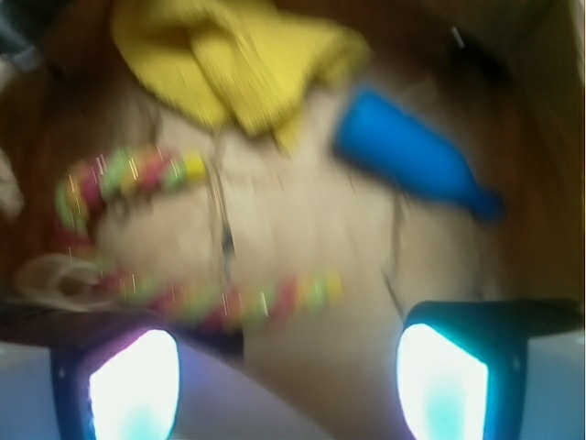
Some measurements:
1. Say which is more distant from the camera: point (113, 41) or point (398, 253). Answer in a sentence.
It's point (398, 253).
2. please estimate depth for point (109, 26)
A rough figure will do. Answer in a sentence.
That's 145 mm.
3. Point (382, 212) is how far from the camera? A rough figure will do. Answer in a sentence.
I'd say 191 mm.
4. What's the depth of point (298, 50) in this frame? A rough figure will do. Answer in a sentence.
It's roughly 152 mm from the lens.
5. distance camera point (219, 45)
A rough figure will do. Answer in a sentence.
The camera is 145 mm from point (219, 45).
